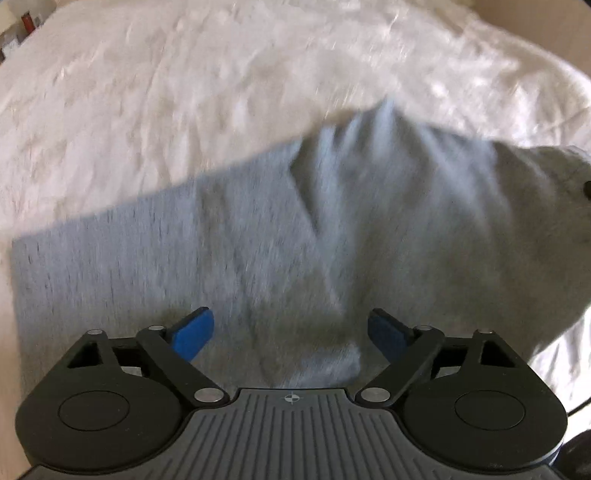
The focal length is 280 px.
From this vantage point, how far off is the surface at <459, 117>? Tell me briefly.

Seen from the camera, the surface at <459, 117> lies at a depth of 10 inches.

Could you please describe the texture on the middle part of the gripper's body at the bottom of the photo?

It has a ribbed surface with parallel ridges.

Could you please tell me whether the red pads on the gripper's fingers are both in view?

Both are visible, but they're blue.

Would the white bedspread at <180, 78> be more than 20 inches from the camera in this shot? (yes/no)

no

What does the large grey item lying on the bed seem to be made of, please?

It seems to be made of soft woven or knitted fabric.

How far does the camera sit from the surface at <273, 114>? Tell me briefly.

The camera is separated from the surface at <273, 114> by 9 inches.

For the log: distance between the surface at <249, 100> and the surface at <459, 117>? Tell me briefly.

Measured in 3D, the distance from the surface at <249, 100> to the surface at <459, 117> is 9 inches.

